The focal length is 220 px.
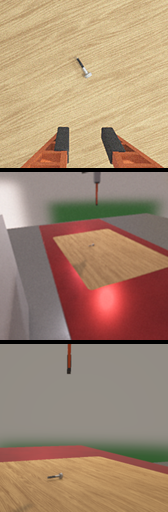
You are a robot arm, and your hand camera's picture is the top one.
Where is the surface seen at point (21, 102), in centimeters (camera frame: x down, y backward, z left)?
(3.0, -36.1, 10.4)

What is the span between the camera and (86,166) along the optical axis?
1.261ft

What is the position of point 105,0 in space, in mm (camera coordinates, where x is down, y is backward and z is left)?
(-127, -348, -32)

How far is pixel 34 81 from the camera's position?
14.09 inches

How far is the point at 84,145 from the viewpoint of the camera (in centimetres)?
37.9

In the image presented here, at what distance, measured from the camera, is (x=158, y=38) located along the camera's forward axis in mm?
362

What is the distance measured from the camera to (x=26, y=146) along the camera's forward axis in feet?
1.221

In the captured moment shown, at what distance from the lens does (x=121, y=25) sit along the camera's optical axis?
355 millimetres

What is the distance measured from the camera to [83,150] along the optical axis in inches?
14.96

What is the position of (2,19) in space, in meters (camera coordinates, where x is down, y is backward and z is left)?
(-0.100, -0.341, 0.127)

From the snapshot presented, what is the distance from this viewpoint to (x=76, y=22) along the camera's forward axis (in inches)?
13.76

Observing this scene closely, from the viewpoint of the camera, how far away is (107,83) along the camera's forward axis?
0.366 metres
